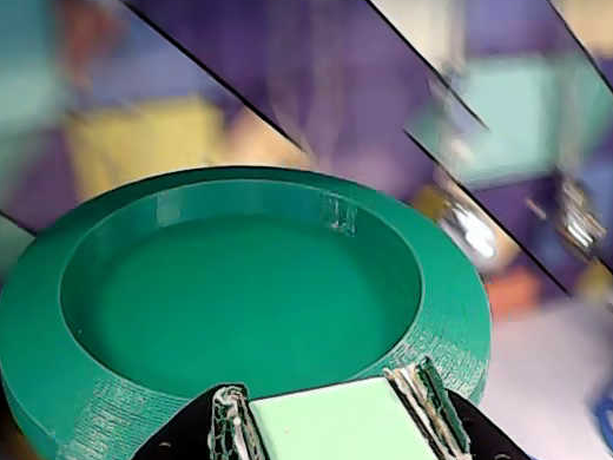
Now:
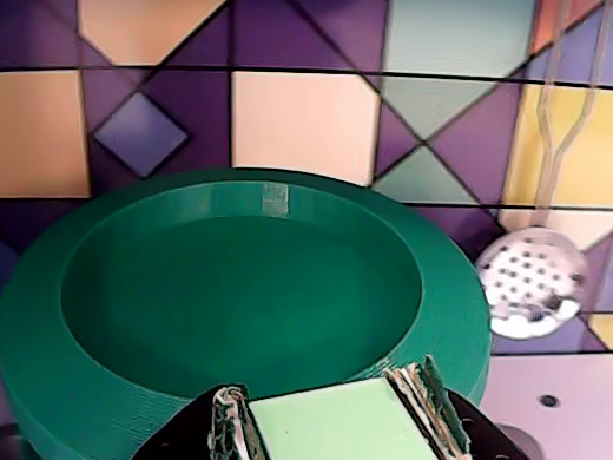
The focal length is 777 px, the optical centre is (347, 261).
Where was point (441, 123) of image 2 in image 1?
[3, 179]
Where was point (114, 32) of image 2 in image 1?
out of view
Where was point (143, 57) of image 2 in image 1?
out of view
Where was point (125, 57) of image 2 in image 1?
out of view
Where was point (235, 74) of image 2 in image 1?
out of view
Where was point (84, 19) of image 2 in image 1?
out of view
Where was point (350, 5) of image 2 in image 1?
out of view
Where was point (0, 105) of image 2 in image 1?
out of view
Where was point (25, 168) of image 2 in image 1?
out of view
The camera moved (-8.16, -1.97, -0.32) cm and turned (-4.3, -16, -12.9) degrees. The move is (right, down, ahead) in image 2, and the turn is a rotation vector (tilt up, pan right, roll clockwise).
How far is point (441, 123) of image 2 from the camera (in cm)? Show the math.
Match in image 1: (3, 179)
Lens distortion: too large to triangulate
Estimated depth ≈ 34.6 cm
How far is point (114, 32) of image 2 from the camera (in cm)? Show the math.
Match in image 1: out of view, so can't triangulate
Estimated depth ≈ 31.0 cm
